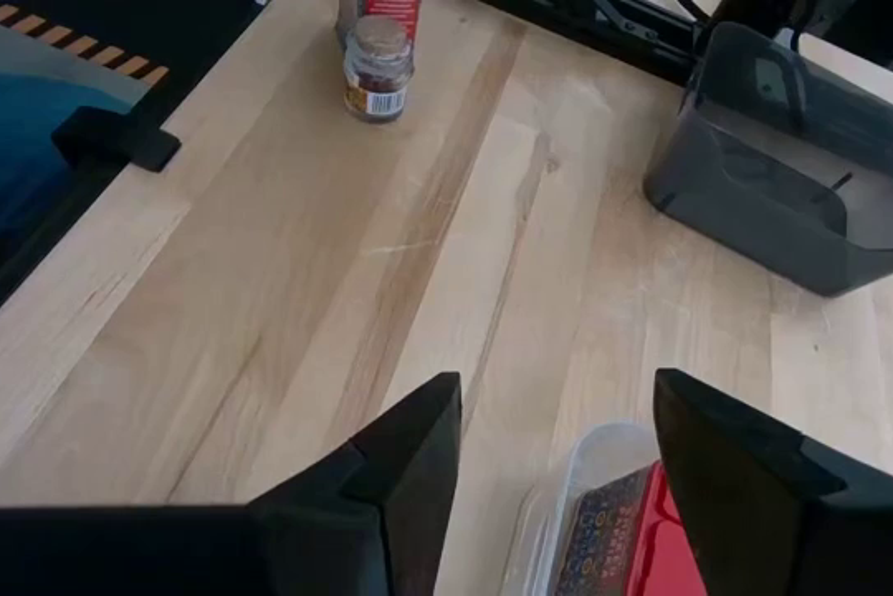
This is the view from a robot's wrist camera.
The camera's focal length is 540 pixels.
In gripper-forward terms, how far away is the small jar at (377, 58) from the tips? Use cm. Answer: 25.8 cm.
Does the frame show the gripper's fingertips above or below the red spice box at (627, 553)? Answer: Above.
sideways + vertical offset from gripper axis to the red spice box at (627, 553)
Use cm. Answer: Right 4.0 cm, down 11.5 cm.
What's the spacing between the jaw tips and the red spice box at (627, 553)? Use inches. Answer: 5.5 in.
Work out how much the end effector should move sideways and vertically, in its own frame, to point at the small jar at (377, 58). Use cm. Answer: Left 8.6 cm, up 7.8 cm.
